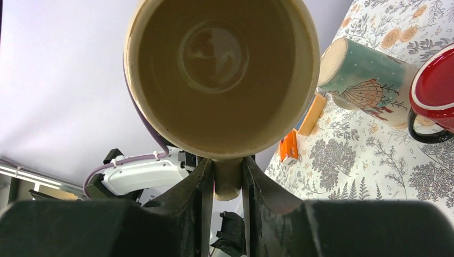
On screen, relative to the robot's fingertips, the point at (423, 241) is lower.
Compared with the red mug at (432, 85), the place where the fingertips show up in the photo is lower.
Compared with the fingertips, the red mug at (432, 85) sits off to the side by 20.1cm right.
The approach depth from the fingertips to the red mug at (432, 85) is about 9.8cm.
